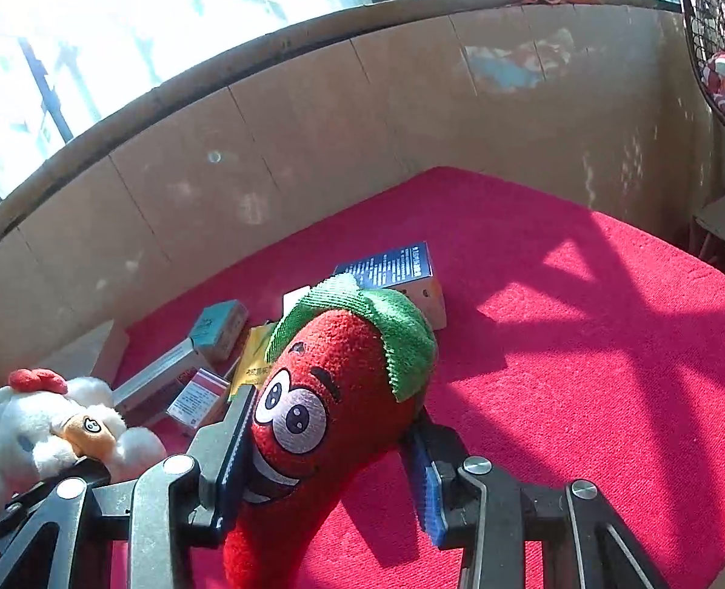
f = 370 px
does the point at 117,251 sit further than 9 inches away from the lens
yes
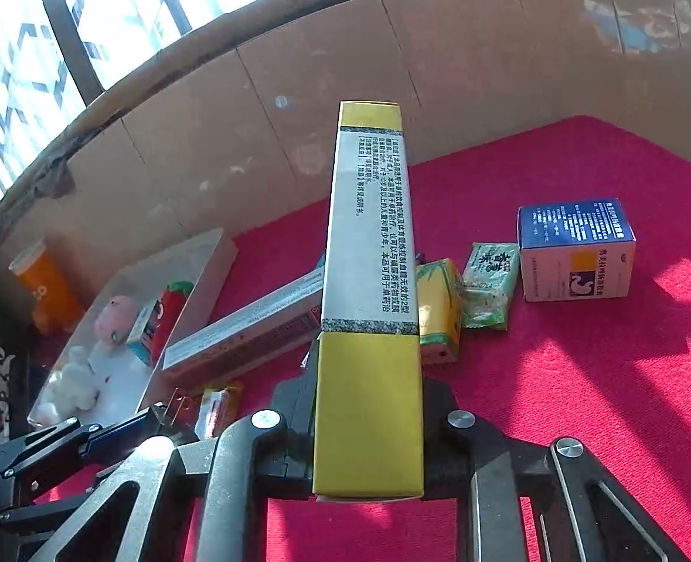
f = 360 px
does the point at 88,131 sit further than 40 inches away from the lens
no
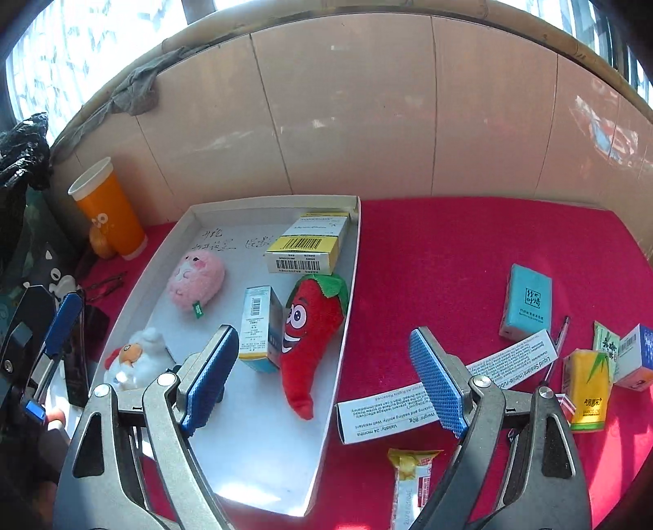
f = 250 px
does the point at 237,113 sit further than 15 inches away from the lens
no
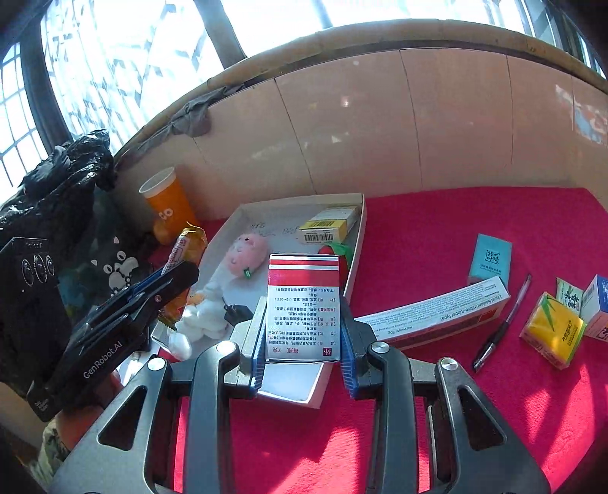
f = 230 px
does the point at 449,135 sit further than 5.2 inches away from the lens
yes
